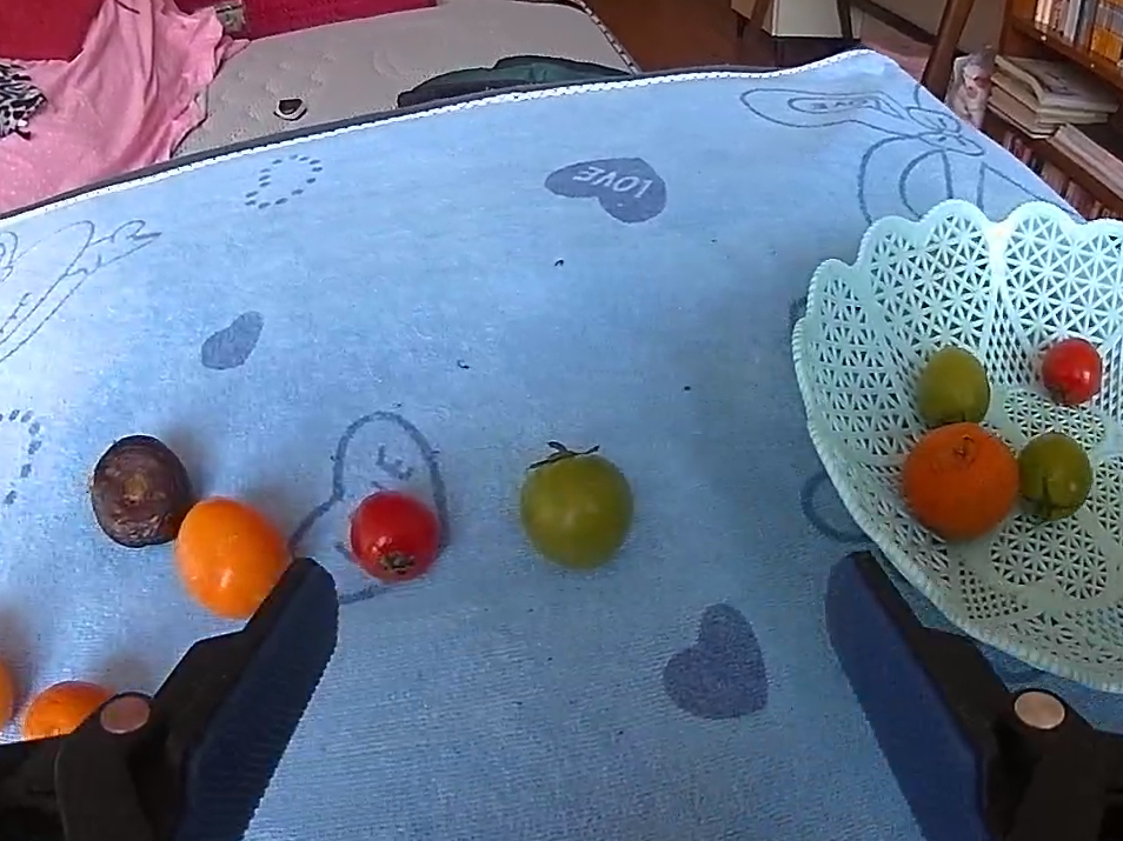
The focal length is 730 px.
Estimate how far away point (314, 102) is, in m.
1.457
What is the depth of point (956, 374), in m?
0.240
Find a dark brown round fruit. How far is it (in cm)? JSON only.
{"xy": [140, 486], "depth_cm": 22.4}
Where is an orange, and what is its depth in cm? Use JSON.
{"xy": [957, 475], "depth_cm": 20.4}
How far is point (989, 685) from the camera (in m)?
0.075
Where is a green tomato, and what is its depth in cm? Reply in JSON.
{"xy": [578, 502], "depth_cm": 21.1}
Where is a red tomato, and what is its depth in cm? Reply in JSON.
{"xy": [396, 534], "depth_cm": 21.2}
